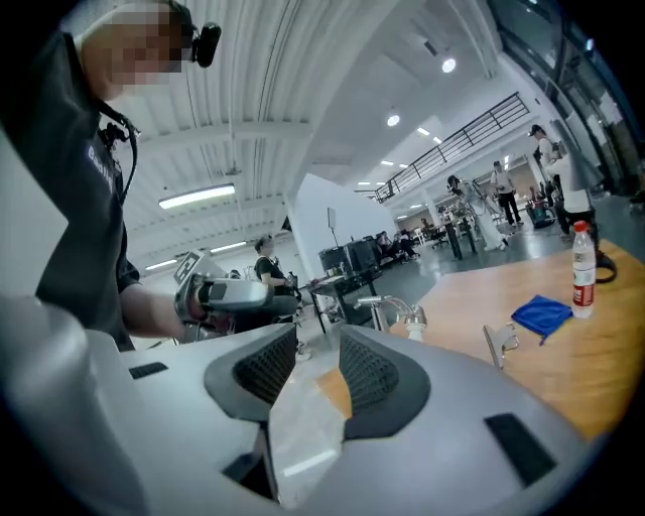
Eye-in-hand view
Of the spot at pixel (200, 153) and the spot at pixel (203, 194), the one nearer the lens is the spot at pixel (200, 153).
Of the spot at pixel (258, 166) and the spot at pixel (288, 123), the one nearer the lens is the spot at pixel (288, 123).
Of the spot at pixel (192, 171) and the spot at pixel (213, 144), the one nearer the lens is the spot at pixel (213, 144).
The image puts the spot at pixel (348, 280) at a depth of 1.6 m.
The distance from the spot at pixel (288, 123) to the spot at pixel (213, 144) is 1.0 m.
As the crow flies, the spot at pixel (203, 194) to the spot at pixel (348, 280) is 2.3 m.
